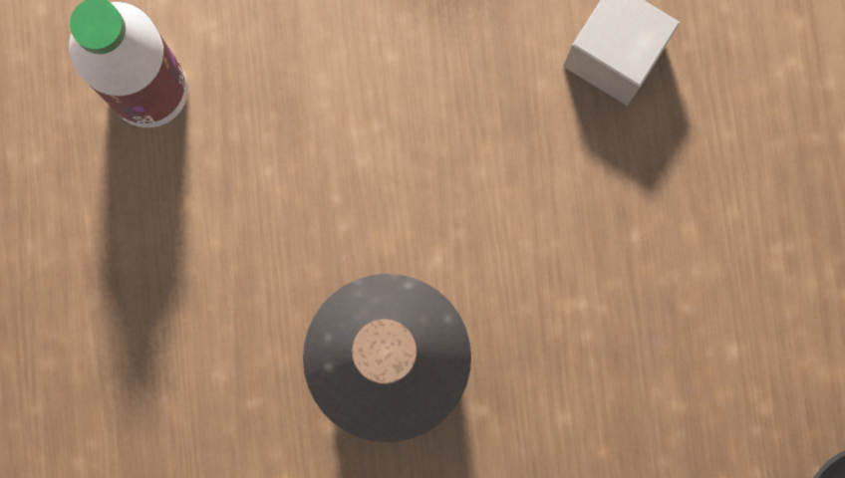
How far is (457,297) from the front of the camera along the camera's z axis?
1.024 meters

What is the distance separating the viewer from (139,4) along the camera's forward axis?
1.046 m

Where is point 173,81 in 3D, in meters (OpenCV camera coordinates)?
(-0.162, -0.103, 0.983)

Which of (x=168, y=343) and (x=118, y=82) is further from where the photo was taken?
(x=168, y=343)

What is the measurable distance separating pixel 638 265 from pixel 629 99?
113 millimetres

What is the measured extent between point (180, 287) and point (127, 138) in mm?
109

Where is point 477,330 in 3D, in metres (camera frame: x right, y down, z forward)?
(0.037, 0.062, 1.021)

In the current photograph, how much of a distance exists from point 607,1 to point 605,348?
0.232 meters

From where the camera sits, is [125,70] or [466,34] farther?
[466,34]

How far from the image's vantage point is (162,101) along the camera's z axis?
0.985 meters

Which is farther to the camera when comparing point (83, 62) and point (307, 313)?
point (307, 313)

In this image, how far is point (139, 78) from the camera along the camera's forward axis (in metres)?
0.914

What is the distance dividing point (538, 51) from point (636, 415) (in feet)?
0.848

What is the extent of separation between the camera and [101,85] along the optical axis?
91.3cm

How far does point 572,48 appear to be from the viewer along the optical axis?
38.91 inches

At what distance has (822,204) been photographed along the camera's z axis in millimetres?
1033

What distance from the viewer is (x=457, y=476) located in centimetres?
101.0
